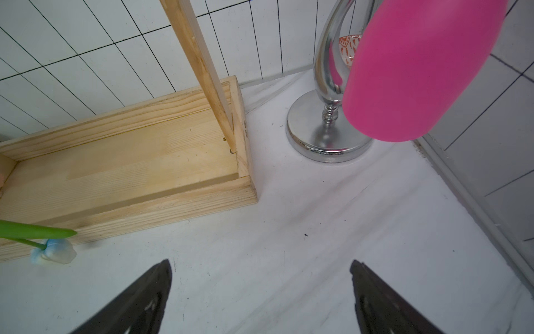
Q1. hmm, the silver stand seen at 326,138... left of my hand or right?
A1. Right

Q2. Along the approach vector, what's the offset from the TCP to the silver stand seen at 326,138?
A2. 221 mm

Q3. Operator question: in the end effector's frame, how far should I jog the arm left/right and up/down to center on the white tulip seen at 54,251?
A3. 272 mm to the left, then 115 mm down

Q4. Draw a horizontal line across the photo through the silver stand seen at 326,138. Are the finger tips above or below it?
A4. Below

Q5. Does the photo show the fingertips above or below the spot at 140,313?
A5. Above

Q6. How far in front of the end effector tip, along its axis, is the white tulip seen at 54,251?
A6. 109 mm

